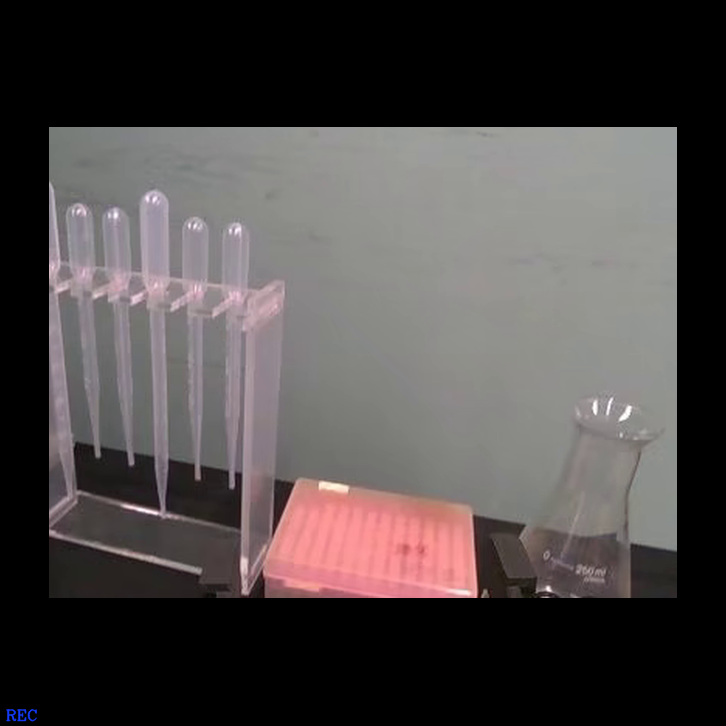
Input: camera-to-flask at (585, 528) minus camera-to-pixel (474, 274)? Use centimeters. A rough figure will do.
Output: -38 centimeters
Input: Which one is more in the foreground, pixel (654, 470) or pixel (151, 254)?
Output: pixel (151, 254)
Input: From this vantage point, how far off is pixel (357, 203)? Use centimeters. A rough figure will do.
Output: 69 centimeters
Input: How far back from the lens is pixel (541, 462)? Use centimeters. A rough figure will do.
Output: 79 centimeters
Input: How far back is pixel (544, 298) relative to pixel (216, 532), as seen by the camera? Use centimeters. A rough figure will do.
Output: 29 centimeters
